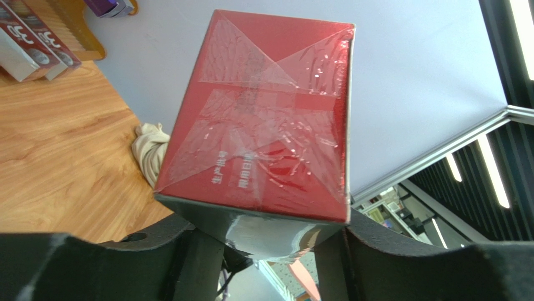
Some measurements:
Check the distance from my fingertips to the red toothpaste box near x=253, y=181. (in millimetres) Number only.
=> 88
